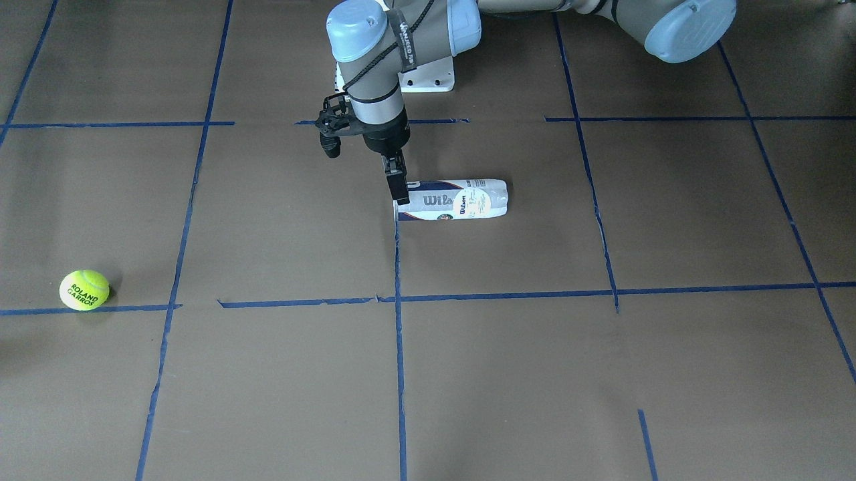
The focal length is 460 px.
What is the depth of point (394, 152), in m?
0.726
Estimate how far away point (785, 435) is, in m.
0.765
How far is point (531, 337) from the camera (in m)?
0.816
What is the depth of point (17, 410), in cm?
73.1
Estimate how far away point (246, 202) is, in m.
0.896
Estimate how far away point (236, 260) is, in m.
0.845
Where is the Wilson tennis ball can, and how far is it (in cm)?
(449, 199), 85.7 cm
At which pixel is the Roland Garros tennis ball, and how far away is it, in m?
(85, 290), 0.761 m
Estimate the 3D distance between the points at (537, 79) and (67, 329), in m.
1.048
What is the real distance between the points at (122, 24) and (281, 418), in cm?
98.0
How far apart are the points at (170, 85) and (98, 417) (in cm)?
67.9
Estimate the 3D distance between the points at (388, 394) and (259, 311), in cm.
26.9
